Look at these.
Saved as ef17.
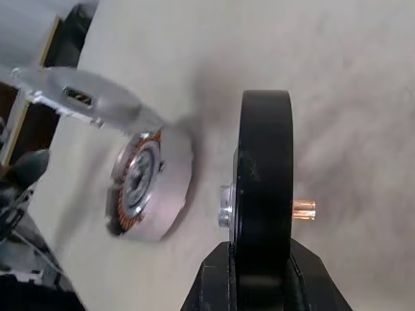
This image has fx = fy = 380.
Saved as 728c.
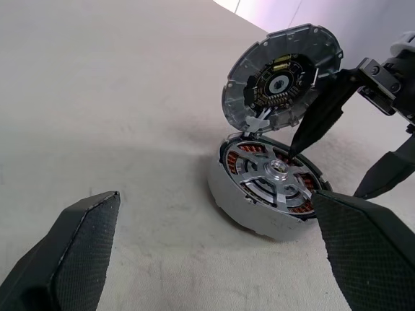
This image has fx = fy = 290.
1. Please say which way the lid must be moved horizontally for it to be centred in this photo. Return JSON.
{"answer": "left"}
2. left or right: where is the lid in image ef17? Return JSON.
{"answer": "left"}
